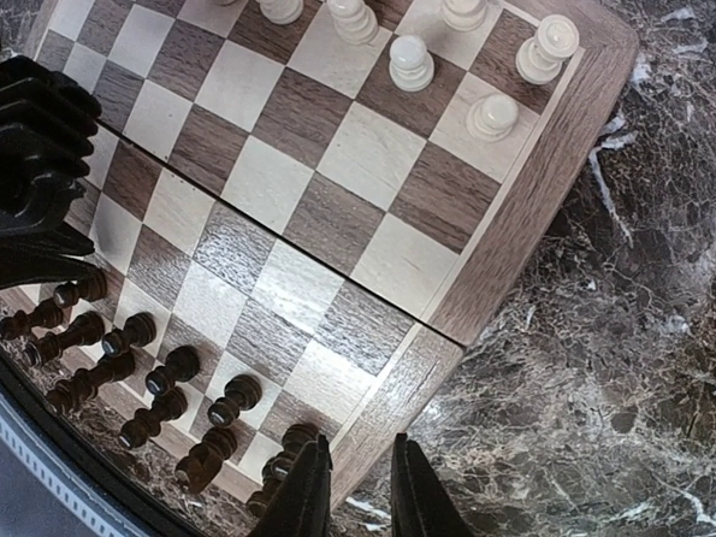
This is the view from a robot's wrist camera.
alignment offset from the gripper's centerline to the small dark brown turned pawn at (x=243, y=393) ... left 0.050 m, then down 0.039 m
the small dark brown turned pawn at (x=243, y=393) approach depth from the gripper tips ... 0.059 m
